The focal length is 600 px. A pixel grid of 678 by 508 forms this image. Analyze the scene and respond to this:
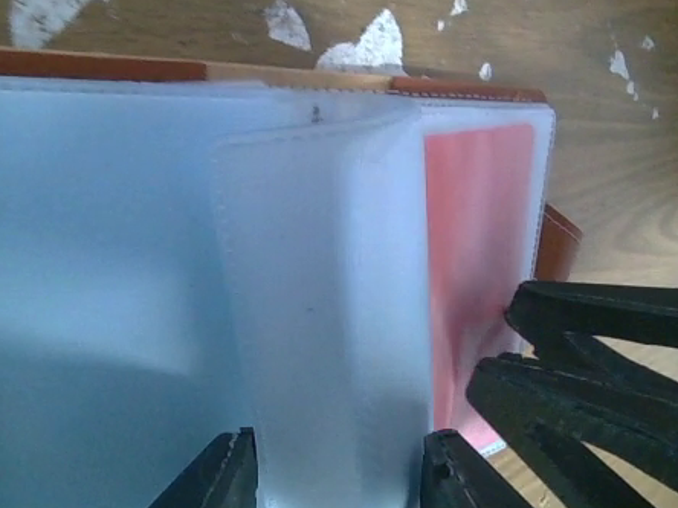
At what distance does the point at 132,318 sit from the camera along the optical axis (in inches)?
3.40

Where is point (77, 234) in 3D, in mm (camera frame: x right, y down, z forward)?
(-35, -3, 79)

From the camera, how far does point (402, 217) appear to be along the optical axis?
3.43 inches

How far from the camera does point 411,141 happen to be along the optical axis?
0.09 metres

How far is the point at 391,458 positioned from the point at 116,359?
0.04 meters

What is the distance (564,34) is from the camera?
16.2cm

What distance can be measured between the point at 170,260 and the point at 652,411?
88 millimetres

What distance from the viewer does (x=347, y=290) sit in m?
0.08

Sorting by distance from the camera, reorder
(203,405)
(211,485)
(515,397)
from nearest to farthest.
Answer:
(211,485) < (203,405) < (515,397)

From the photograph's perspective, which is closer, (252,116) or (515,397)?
(252,116)

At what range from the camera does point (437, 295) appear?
0.429ft

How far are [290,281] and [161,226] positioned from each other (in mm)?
20

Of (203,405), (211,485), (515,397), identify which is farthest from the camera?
(515,397)

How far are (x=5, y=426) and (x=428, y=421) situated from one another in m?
0.06

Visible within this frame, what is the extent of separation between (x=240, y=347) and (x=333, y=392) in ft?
0.06

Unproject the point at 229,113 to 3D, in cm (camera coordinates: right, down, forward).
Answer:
(-1.6, -2.1, 8.9)

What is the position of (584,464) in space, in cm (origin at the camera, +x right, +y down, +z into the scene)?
(5.2, 4.5, 12.6)

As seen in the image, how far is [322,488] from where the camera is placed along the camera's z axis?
0.301 ft

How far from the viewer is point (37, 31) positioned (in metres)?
0.08

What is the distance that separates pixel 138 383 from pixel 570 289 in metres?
0.10

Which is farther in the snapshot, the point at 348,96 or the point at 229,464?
the point at 348,96

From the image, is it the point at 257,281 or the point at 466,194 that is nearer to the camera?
the point at 257,281

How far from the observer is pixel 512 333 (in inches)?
6.09
